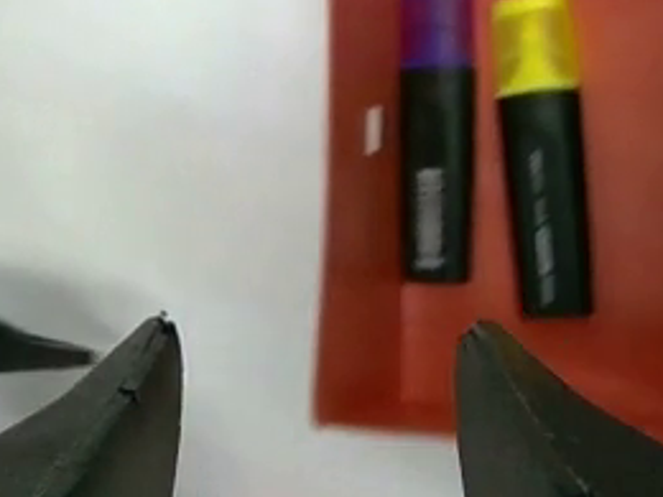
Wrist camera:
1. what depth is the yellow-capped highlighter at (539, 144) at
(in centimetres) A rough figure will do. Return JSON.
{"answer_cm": 32}
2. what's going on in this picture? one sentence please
two highlighters, one purple and one yellow, both with black bodies, lie in a red tray on a white surface, with dark gripper fingers at the bottom of the view.
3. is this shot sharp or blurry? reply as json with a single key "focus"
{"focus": "blurry"}
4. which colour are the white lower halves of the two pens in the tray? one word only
black
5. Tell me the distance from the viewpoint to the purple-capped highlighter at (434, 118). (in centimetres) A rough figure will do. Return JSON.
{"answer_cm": 33}
